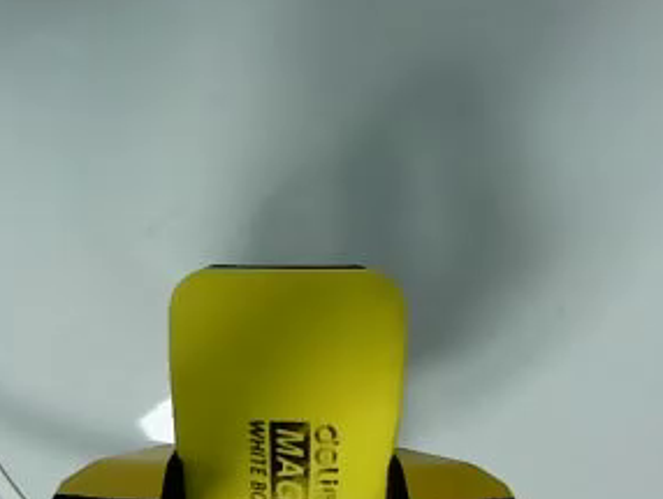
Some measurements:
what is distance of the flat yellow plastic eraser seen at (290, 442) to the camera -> 0.092 m
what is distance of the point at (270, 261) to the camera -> 0.161 m
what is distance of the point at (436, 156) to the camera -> 0.162 m
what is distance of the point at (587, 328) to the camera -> 0.167 m
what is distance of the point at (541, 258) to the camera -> 0.165 m
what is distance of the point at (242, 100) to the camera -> 0.159 m
